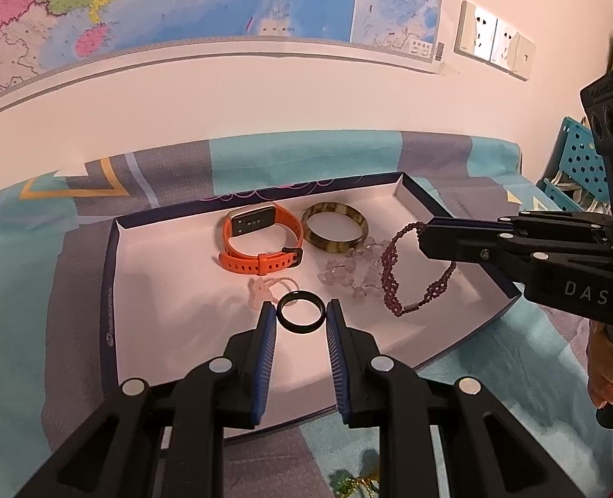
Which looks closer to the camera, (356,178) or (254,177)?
(356,178)

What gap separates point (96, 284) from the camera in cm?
18.8

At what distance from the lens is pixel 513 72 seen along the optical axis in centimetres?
36.0

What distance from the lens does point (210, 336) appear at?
6.99 inches

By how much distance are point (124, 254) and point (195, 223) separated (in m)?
0.07

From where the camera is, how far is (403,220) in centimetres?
29.0

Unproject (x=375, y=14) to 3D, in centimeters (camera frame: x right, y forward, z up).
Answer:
(8.2, 24.7, 26.9)

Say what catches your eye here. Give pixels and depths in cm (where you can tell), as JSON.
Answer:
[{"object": "tray", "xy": [110, 290], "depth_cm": 16.6}, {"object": "black ring", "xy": [300, 315]}]

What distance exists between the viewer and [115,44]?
17.7 centimetres

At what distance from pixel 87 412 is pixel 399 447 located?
18.1 centimetres

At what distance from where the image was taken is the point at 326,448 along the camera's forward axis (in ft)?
0.45

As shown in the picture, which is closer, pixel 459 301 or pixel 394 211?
pixel 459 301

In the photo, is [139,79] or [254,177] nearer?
[139,79]

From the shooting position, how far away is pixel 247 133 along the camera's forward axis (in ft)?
1.00

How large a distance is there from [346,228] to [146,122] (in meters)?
0.23

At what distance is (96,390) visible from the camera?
13.3 cm

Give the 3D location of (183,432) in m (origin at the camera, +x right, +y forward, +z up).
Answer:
(-0.028, 0.052, -0.043)

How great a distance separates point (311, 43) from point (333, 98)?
0.07 m
